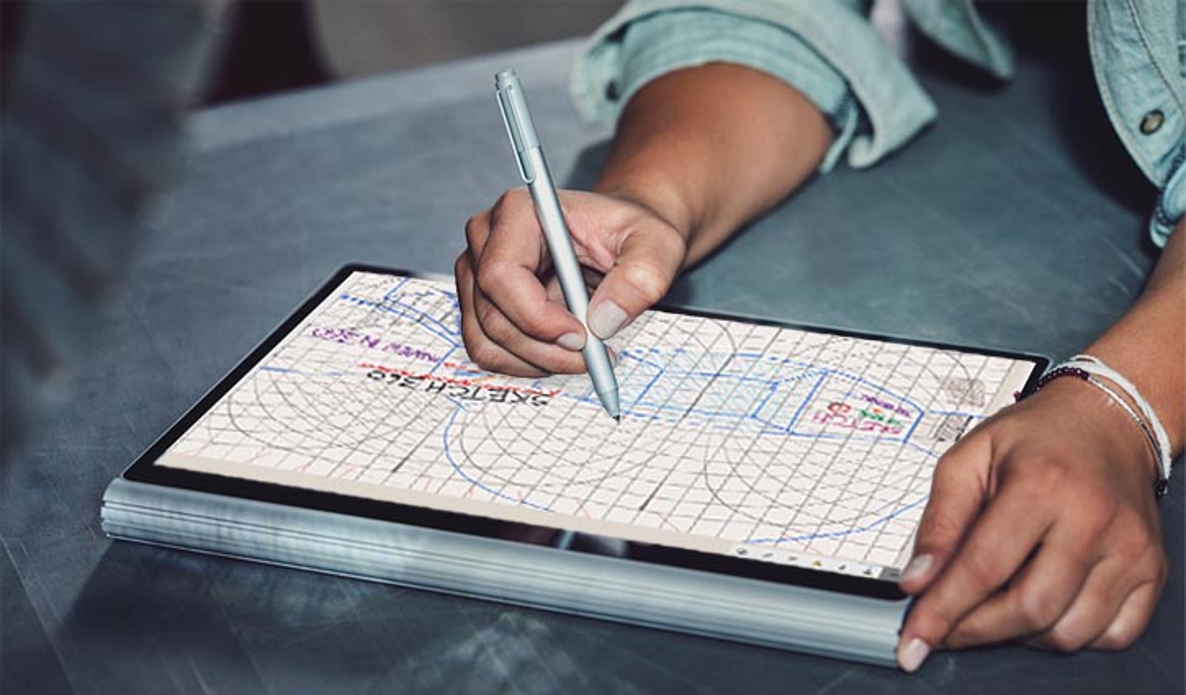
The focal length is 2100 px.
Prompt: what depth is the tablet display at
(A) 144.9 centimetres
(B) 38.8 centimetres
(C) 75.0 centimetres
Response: (C)

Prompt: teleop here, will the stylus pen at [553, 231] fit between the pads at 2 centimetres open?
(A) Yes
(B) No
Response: (A)

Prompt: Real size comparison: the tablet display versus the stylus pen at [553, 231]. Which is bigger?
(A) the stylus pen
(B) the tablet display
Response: (B)

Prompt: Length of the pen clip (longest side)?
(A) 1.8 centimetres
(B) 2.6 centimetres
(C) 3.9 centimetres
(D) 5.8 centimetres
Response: (C)

